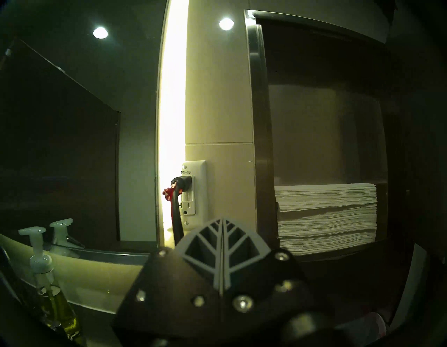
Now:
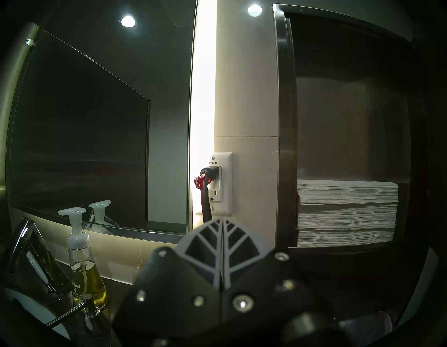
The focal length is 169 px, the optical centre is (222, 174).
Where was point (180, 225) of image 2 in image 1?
[150, 244]
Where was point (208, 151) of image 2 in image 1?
[181, 160]
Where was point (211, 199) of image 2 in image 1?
[184, 212]
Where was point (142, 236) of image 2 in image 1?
[109, 259]
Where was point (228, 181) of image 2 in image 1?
[202, 192]
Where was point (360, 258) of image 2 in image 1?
[345, 262]
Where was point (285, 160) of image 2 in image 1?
[261, 166]
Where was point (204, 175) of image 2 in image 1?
[174, 186]
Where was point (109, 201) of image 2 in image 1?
[71, 220]
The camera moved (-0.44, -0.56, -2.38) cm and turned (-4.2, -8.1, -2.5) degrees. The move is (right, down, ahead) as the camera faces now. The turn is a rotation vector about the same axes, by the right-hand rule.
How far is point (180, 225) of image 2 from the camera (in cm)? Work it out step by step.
In image 1: (150, 244)
Lens distortion: small
With the camera's turn undone = (150, 244) rotated by (4.2, 8.1, 2.5) degrees = (176, 224)
Disparity in x = 176 − 180 = -4 px, too small to triangulate
Estimated depth ≈ 28.2 cm
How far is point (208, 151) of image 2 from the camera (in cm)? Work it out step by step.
In image 1: (181, 160)
Lens distortion: small
With the camera's turn undone = (181, 160) rotated by (4.2, 8.1, 2.5) degrees = (206, 147)
Disparity in y = 147 − 151 = -4 px, too small to triangulate
Estimated depth ≈ 32.8 cm
